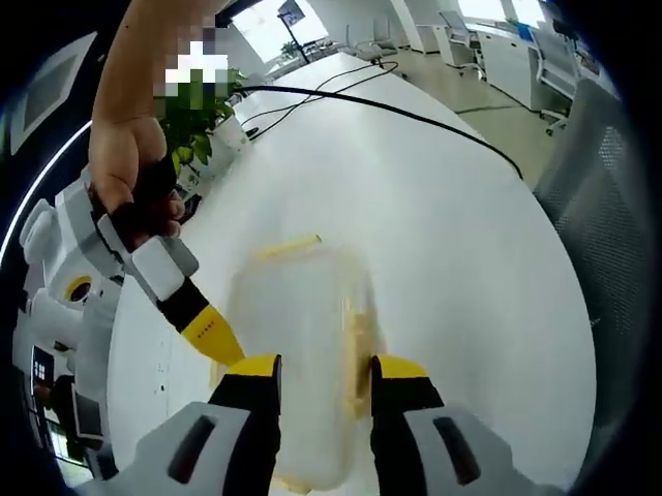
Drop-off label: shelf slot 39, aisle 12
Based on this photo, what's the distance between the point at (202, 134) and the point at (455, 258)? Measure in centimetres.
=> 58.1 cm
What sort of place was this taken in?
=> An office
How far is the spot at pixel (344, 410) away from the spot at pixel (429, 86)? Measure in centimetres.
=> 319.1 cm
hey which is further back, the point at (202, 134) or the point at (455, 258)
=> The point at (202, 134)
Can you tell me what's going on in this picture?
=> A gripper with yellow-tipped fingers is at a blurry, pale rectangular object on a white table in an office, while a person's hand holds another yellow-tipped device nearby.
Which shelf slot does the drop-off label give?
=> Slot 39
